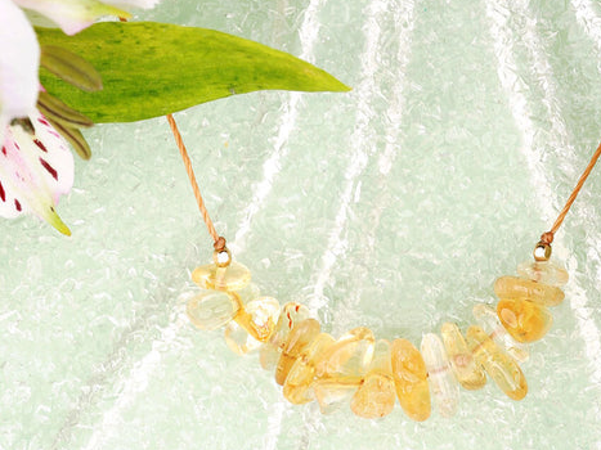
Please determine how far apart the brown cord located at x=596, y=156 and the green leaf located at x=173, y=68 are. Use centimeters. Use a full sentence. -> The actual distance between the brown cord located at x=596, y=156 and the green leaf located at x=173, y=68 is close to 7.8 centimetres.
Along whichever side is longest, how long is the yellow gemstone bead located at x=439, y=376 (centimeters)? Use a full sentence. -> The span of the yellow gemstone bead located at x=439, y=376 along its longest direction is 1.6 centimetres.
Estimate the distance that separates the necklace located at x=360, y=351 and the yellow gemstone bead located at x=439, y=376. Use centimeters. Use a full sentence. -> The Euclidean distance from the necklace located at x=360, y=351 to the yellow gemstone bead located at x=439, y=376 measures 1.6 centimetres.
